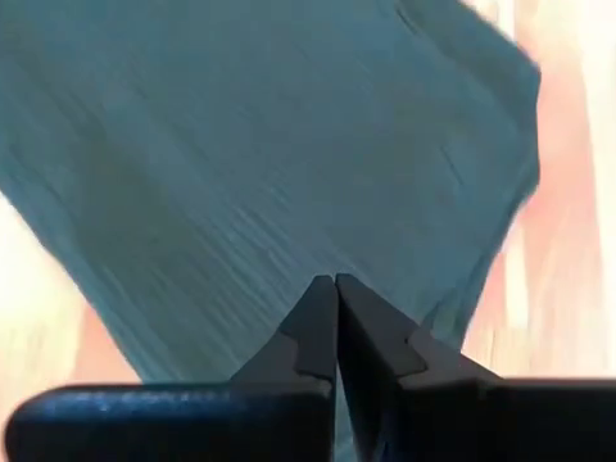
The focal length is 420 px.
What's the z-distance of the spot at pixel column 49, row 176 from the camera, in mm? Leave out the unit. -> 219
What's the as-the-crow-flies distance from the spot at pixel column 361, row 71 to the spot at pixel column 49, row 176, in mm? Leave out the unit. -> 189
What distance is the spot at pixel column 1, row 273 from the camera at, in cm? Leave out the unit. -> 20.7
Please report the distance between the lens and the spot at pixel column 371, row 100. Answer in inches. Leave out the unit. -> 9.9
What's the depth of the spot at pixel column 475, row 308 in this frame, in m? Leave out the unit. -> 0.231
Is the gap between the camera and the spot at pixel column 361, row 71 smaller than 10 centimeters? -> No.
